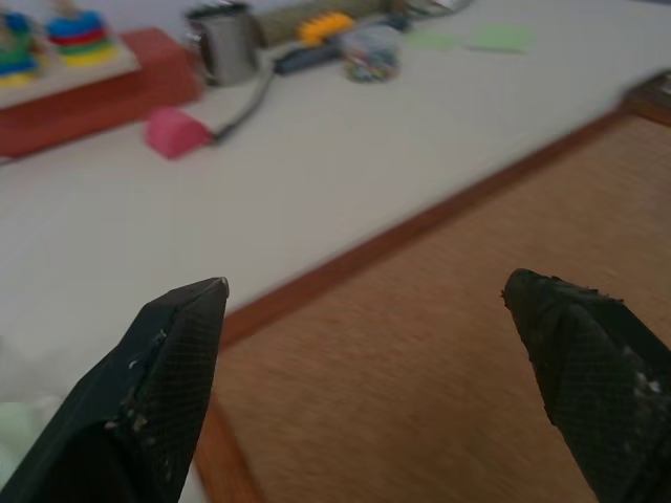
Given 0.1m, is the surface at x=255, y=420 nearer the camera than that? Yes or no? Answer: No
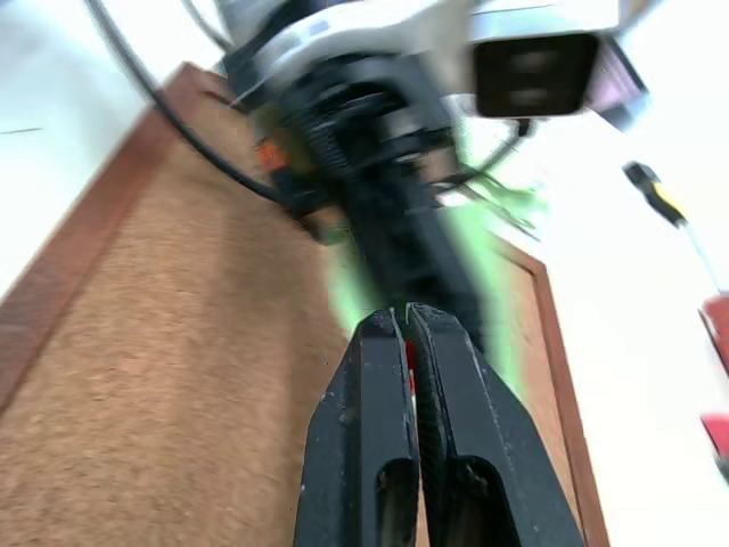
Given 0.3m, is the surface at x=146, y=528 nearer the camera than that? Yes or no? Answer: Yes
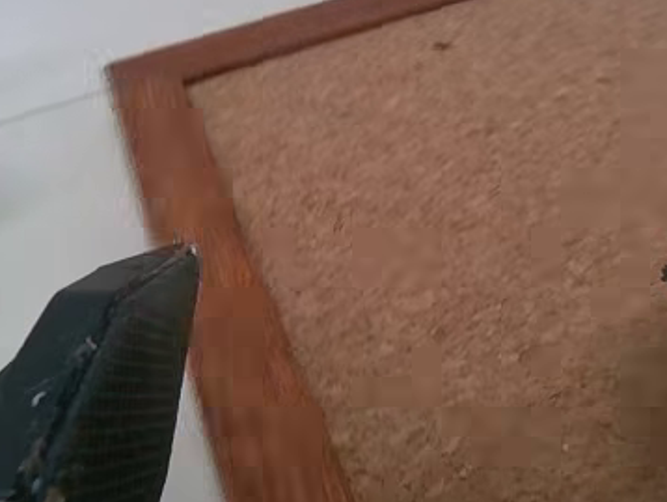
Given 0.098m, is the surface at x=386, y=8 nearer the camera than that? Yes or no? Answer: No
